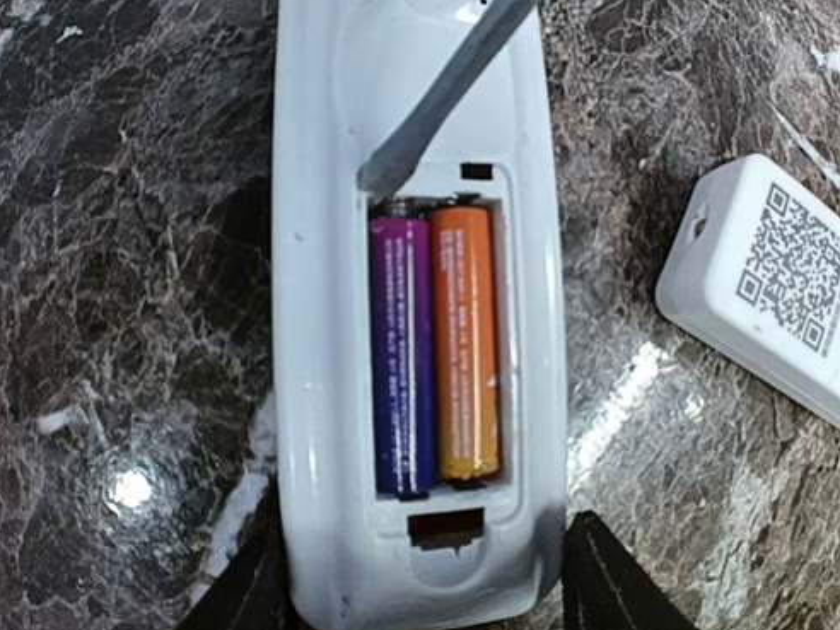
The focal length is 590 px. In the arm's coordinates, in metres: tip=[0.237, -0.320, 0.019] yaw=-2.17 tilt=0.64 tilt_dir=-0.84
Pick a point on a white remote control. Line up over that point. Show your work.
White remote control: pixel (770, 279)
Where the gripper would land: (431, 545)
Error right in the image: about 0.064 m
Error up in the image: about 0.045 m
Image right, in the arm's axes = (cos(yaw), sin(yaw)) = (cos(-2.17), sin(-2.17)) = (-0.564, -0.826)
Image up, in the arm's axes = (-sin(yaw), cos(yaw)) = (0.826, -0.564)
Move = error right * image right + error up * image up = 0.064 * (-0.564, -0.826) + 0.045 * (0.826, -0.564) = (0.001, -0.078) m
Goal = tip + move = (0.237, -0.320) + (0.001, -0.078) = (0.238, -0.398) m
Length of the move = sqrt(0.001^2 + (-0.078)^2) = 0.078 m
Lined up before the move (within 0.02 m)? 0.078 >= 0.02, so no
